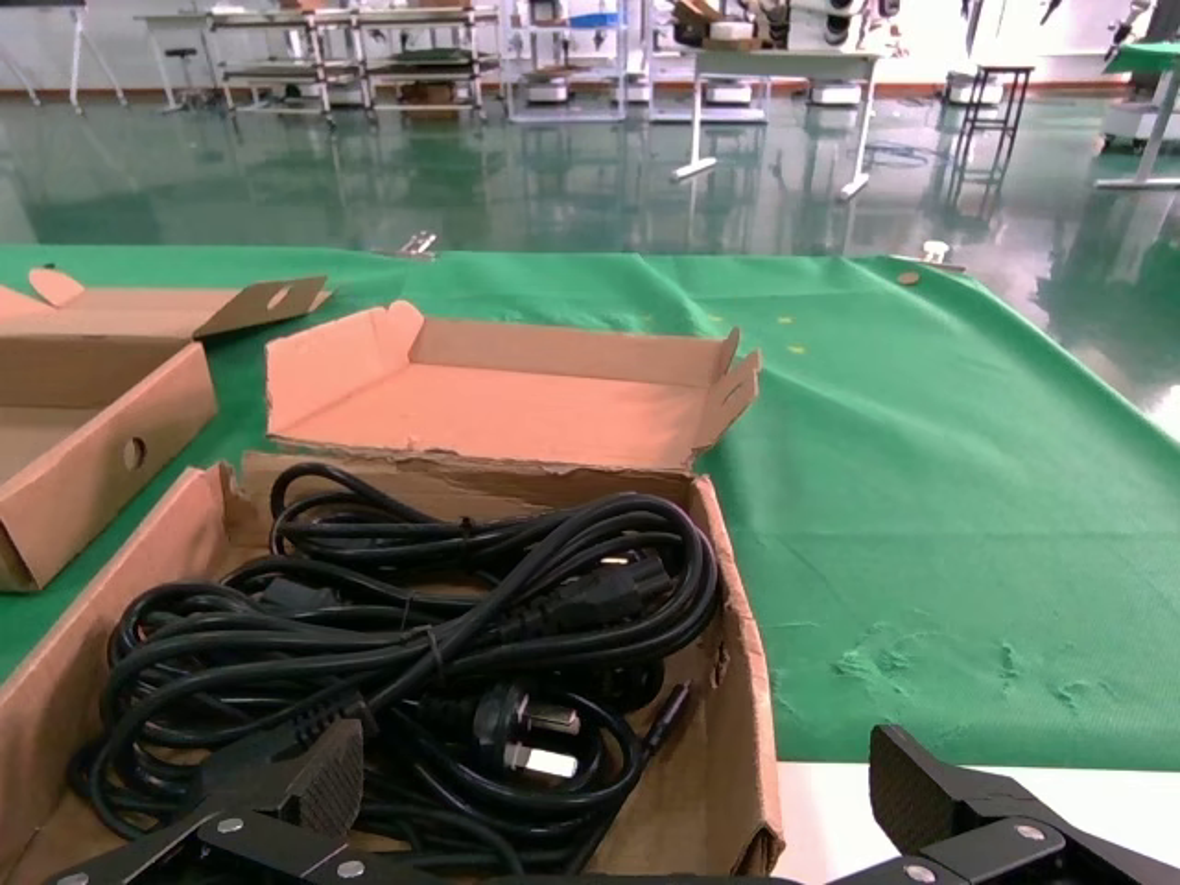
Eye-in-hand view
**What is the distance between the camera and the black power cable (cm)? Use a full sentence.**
The distance between the lens and the black power cable is 24.3 cm.

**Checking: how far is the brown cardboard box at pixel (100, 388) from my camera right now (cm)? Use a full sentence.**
The distance from the camera to the brown cardboard box at pixel (100, 388) is 47.3 cm.

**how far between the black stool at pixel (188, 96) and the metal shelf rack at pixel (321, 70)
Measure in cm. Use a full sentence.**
Between the black stool at pixel (188, 96) and the metal shelf rack at pixel (321, 70), the distance is 121.5 cm.

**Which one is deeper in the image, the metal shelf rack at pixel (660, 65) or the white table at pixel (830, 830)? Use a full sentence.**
Between the metal shelf rack at pixel (660, 65) and the white table at pixel (830, 830), the one that lies farther from the camera is the metal shelf rack.

